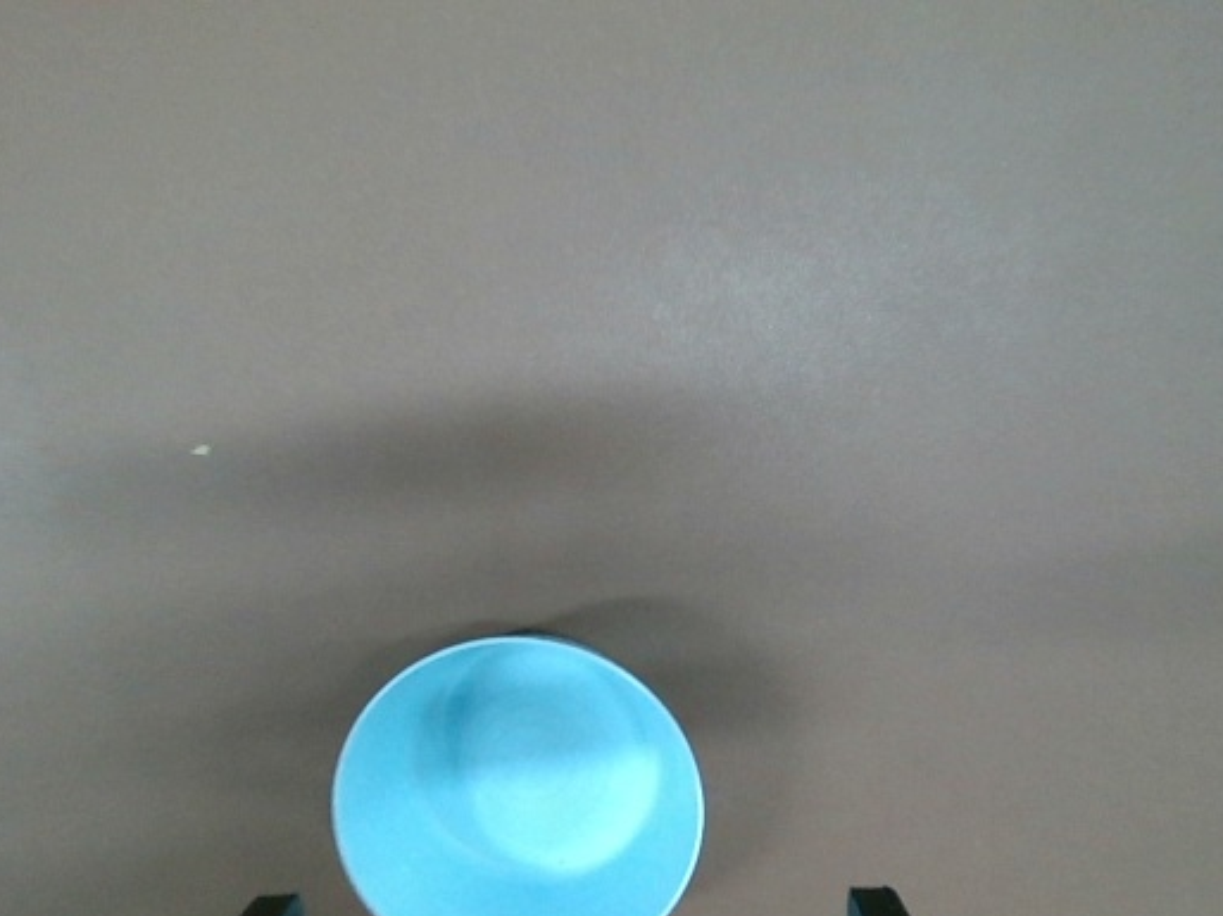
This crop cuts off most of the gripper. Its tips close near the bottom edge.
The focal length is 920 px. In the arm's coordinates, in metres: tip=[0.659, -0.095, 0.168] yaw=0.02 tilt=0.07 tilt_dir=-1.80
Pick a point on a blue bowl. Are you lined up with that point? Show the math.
Blue bowl: pixel (519, 786)
Spot straight below the gripper: (613, 647)
Gap right in the image ≈ -0.036 m
Gap up in the image ≈ -0.053 m
Image right, in the arm's axes = (cos(yaw), sin(yaw)) = (cos(0.02), sin(0.02)) = (1.000, 0.020)
Image up, in the arm's axes = (-sin(yaw), cos(yaw)) = (-0.020, 1.000)
Move = gap right × image right + gap up × image up = -0.036 × (1.000, 0.020) + (-0.053) × (-0.020, 1.000) = (-0.035, -0.054) m
New position = tip + move = (0.659, -0.095) + (-0.035, -0.054) = (0.624, -0.149) m
Length of the move = √((-0.035)² + (-0.054)²) = 0.064 m
Lined up (within 0.02 m)? 0.064 ≥ 0.02, so no
